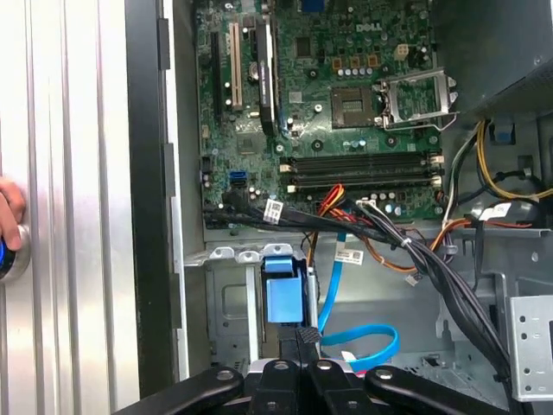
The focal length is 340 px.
### Estimate the camera's range to the blue carrier at x=283, y=298.
Close to 20.8 cm.

### Ranking the surface at x=138, y=234 and the surface at x=299, y=24 by distance from the camera, which comes out farther?
The surface at x=299, y=24 sits farther back.

### the camera and the surface at x=92, y=315 more than 20 cm apart? (Y/N)
Y.

### How far is the surface at x=543, y=194 from me, looking through this camera?
It's roughly 29.9 cm from the lens.

### So which is further, the surface at x=223, y=393 or the surface at x=36, y=377?
It's the surface at x=36, y=377.

### For this image, determine the depth of the surface at x=116, y=137.
Roughly 37.7 cm from the viewpoint.

